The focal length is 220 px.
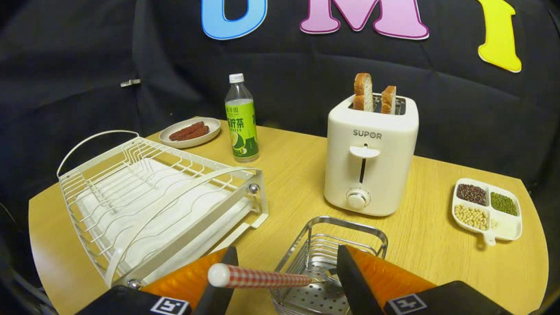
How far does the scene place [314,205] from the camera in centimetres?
34.5

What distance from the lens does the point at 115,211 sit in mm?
325

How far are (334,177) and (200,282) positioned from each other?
0.247 m

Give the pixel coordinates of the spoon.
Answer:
(265, 278)

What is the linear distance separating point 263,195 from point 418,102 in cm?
47.3

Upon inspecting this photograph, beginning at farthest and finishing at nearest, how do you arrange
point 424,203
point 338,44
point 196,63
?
point 196,63 → point 338,44 → point 424,203

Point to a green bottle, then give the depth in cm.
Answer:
(241,125), 43.7 cm

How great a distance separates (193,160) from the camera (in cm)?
36.8

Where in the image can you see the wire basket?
(327,240)

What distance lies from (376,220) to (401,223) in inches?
1.56

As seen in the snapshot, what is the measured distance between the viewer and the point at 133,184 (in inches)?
16.21

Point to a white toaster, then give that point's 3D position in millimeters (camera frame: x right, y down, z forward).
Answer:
(368,162), at (109, 7, 260)

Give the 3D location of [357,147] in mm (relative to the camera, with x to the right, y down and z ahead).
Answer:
(94, -14, 258)

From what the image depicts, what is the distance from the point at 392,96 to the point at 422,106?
295 mm

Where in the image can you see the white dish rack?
(155,206)

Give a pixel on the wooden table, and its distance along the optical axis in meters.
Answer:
[435, 247], 0.229 meters

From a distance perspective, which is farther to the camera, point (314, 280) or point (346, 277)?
point (314, 280)

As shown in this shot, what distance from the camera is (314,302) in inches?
7.32

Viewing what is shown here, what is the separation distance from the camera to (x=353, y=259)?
11.7 cm

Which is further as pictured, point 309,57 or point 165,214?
point 309,57

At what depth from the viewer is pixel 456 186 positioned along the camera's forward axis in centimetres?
31.5

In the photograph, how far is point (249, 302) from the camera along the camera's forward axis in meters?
0.196

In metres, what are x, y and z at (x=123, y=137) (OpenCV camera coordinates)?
(-0.781, -0.120, 0.912)
